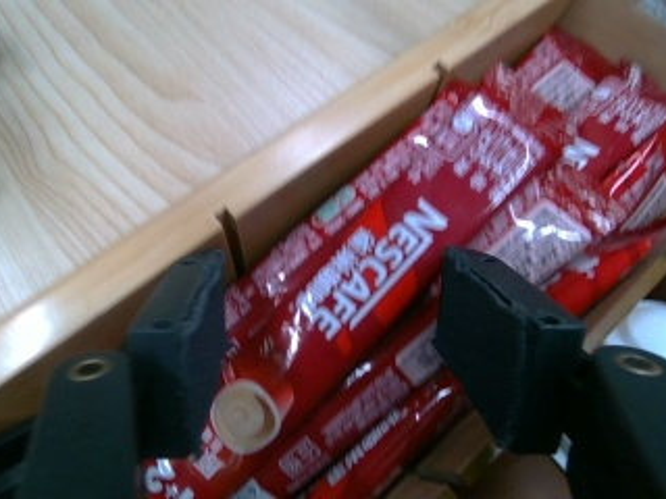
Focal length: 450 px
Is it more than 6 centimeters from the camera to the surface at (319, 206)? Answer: yep
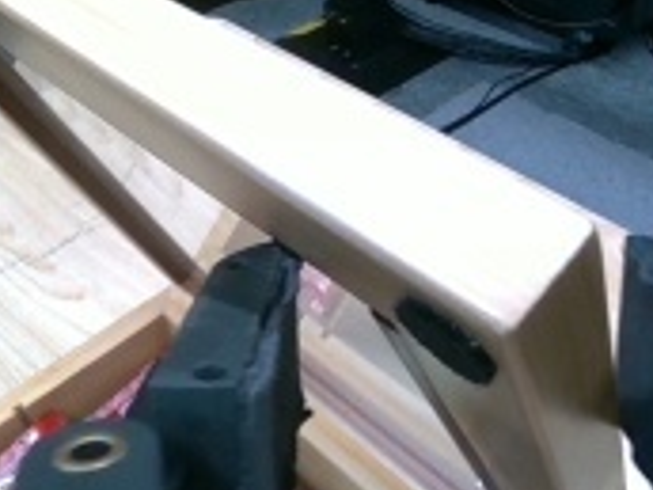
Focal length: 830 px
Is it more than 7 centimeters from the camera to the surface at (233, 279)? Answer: yep
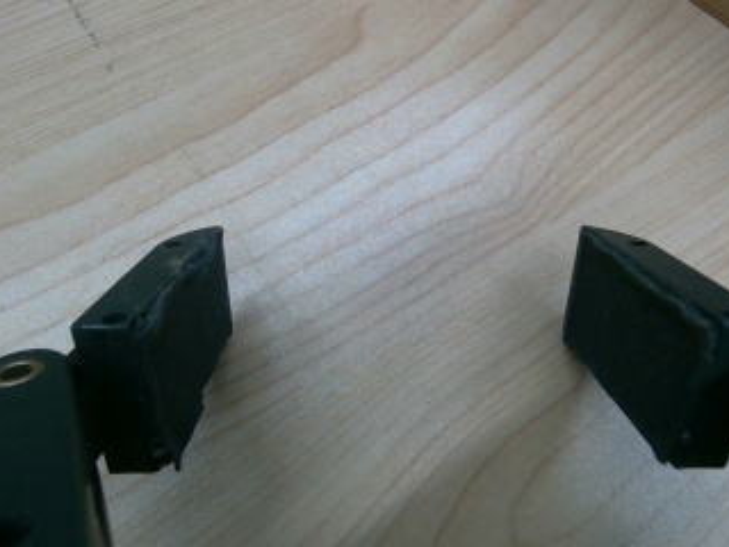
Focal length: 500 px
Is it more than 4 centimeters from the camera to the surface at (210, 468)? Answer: yep
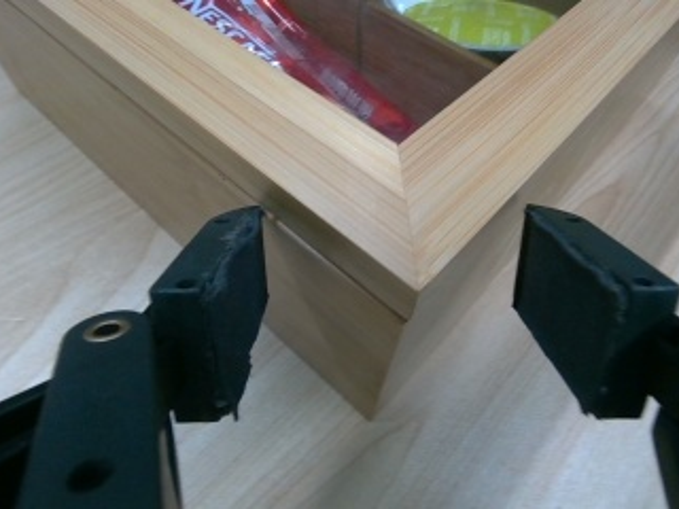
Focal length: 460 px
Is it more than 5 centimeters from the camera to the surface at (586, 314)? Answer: yep
